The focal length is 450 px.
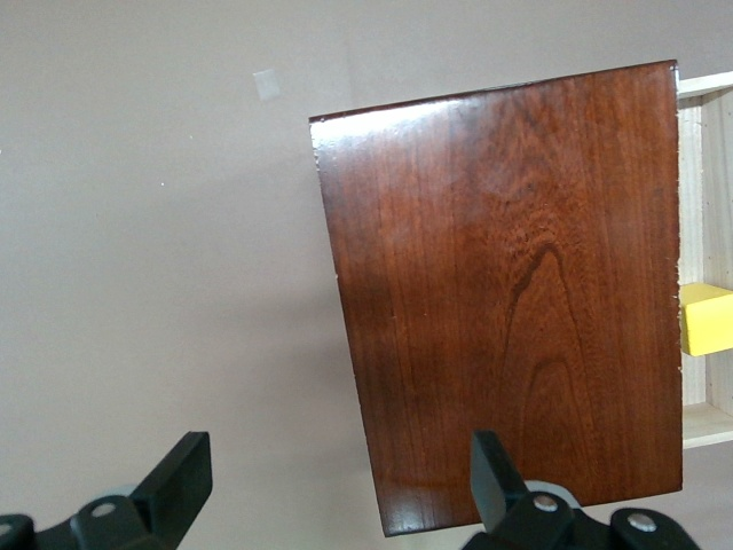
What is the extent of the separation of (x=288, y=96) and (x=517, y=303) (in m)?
0.344

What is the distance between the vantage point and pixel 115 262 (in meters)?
0.532

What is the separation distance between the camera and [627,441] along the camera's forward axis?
36.1 cm

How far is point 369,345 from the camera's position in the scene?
1.111 feet

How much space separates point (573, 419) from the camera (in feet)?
1.167

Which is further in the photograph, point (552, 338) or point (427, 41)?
point (427, 41)

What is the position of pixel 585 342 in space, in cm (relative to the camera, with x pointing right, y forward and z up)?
(16.7, 34.2, -4.8)

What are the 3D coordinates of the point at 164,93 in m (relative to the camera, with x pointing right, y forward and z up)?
(-0.231, 0.495, 0.210)

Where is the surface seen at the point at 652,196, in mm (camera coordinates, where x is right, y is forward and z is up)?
(205, 320, 61)

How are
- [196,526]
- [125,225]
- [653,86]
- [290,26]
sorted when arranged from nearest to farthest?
[653,86] → [290,26] → [125,225] → [196,526]

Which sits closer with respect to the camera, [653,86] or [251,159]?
[653,86]

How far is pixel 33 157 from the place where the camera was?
0.506 metres

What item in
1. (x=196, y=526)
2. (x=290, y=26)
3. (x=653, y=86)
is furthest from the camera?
(x=196, y=526)

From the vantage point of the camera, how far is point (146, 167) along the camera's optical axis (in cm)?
51.0

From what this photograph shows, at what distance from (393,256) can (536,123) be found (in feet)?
0.447

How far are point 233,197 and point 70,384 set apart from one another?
0.322 meters

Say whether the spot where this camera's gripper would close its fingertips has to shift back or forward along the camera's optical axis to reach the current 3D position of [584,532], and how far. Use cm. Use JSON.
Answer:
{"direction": "back", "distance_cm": 6.4}

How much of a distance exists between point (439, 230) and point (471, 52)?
0.937ft

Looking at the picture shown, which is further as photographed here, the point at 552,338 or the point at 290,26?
the point at 290,26

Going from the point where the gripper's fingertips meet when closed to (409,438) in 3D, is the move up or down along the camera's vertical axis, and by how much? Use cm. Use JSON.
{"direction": "down", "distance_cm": 6.5}

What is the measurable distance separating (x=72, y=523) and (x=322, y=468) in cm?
52.7

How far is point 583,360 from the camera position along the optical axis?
0.345 meters

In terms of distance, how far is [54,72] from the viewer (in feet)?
1.602

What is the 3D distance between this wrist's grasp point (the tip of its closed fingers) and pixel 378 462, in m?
0.214

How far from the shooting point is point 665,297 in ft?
1.099

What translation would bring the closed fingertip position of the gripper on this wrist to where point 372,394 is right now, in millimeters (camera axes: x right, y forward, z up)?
(12, 183, -27)

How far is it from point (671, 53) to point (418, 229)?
16.35 inches
